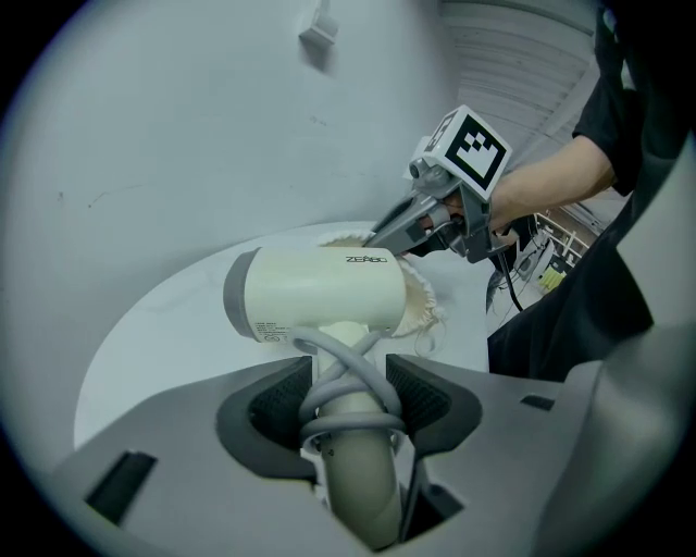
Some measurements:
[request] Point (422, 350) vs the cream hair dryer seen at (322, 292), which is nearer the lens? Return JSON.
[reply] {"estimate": "cream hair dryer seen at (322, 292)"}
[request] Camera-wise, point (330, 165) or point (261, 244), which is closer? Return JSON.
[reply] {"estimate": "point (261, 244)"}
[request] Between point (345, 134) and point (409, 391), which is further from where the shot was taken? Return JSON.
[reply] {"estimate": "point (345, 134)"}
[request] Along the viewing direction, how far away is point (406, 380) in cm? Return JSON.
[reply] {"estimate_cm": 7.2}
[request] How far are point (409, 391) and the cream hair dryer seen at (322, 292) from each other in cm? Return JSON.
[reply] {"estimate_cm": 7.1}
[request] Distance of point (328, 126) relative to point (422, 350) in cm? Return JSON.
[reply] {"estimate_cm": 58.7}
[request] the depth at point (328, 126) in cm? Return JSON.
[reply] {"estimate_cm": 37.2}
